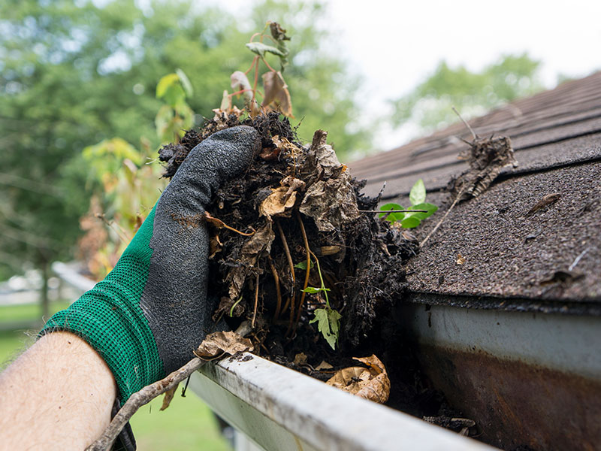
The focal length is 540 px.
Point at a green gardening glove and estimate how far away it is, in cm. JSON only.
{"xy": [161, 275], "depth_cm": 32.5}
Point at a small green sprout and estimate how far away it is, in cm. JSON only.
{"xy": [325, 313], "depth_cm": 32.2}
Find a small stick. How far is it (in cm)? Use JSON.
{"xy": [306, 273], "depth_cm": 32.5}
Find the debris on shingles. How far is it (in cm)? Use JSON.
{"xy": [478, 170], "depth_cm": 42.9}
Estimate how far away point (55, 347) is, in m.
0.300
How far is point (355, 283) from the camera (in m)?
0.323
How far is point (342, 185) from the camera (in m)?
0.329
